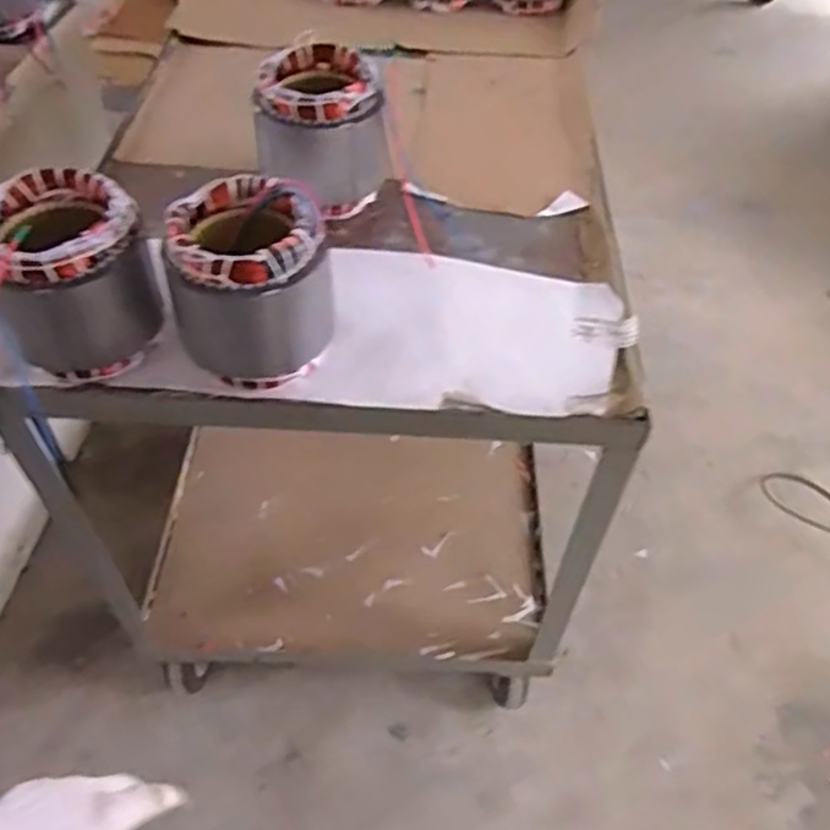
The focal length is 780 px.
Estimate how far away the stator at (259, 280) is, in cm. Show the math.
Edge pixels: (249, 173), (249, 388)
True size ~ 21.1 cm
Size in pixels = 388 - 173 = 215 px
Distance = focal length * true size / size in pixels = 780 * 21.1 / 215 = 76.5 cm
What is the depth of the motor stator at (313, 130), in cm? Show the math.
Edge pixels: (328, 42), (328, 218)
True size ~ 21.8 cm
Size in pixels = 218 - 42 = 176 px
Distance = focal length * true size / size in pixels = 780 * 21.8 / 176 = 96.6 cm
